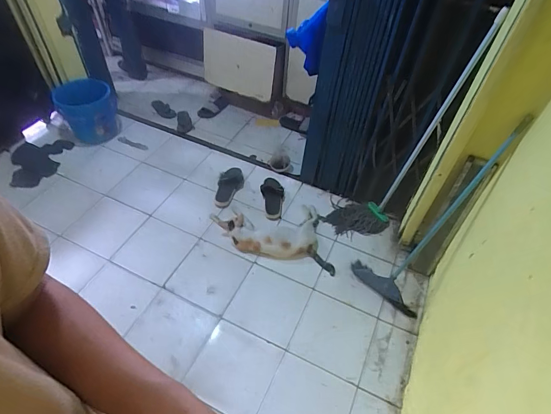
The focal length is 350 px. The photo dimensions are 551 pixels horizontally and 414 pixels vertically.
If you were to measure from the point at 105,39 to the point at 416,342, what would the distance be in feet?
8.536

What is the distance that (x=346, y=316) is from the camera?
1.502 meters

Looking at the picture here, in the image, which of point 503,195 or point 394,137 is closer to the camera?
point 503,195

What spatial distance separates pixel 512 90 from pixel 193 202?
140.2cm

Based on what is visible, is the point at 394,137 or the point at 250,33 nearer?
the point at 394,137

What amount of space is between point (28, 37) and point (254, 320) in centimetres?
181.5

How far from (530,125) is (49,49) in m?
2.234

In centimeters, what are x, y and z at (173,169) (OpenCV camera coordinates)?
(-56.1, -20.8, 193.6)

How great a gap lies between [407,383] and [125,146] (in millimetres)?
1819

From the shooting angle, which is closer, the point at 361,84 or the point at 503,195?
the point at 503,195

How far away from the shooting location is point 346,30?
1628 millimetres

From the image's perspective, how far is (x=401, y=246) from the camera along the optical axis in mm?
1706

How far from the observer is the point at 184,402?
0.331m

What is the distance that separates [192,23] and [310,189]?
1.331 meters

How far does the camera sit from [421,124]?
1580 millimetres

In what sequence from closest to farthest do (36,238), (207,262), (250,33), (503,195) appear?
(36,238) < (503,195) < (207,262) < (250,33)

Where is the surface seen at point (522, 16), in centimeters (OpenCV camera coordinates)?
(69.2, -53.3, 98.8)

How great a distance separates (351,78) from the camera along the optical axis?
5.861 feet

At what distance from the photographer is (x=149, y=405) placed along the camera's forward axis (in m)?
0.332

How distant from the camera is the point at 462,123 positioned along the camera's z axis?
130.2cm

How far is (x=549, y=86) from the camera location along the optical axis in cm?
113.0

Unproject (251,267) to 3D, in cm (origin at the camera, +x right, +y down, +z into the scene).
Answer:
(-10.9, 27.6, 160.4)

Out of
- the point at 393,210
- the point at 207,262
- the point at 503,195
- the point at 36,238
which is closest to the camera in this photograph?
the point at 36,238
